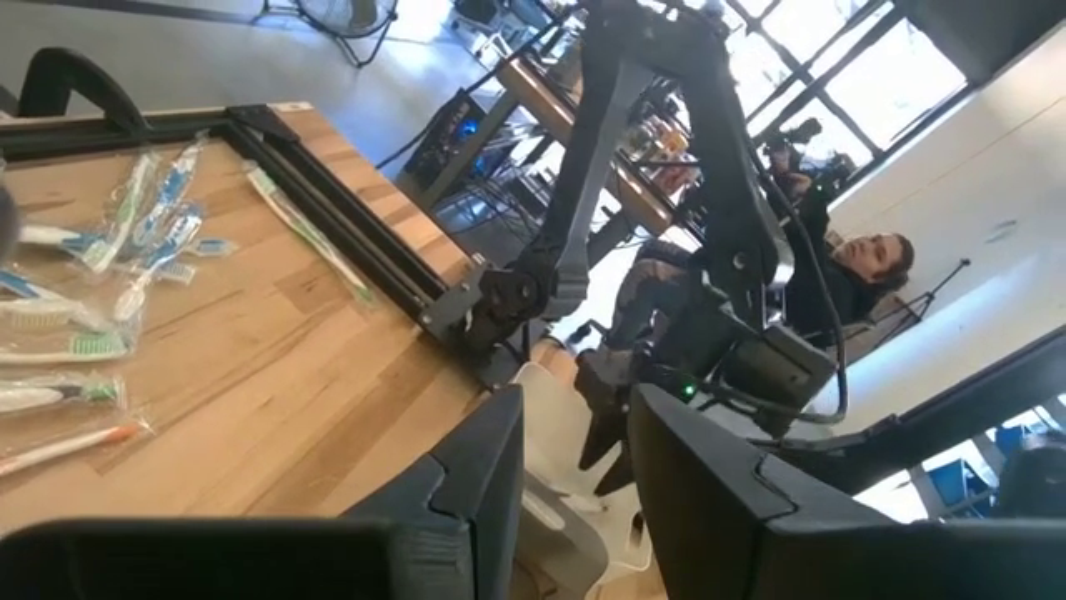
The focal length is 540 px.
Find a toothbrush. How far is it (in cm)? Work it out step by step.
Position in the image: (272, 194)
Opposite edges: (248, 170), (370, 300)
Apparent span = √((370 - 248)² + (300 - 170)²) = 178 px
Actual span ≈ 19.4 cm
Distance from the camera = focal length · actual span / apparent span = 540 · 19.4 / 178 = 58.9 cm
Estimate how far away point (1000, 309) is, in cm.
355.5
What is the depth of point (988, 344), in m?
3.553
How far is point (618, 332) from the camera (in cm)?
239.6
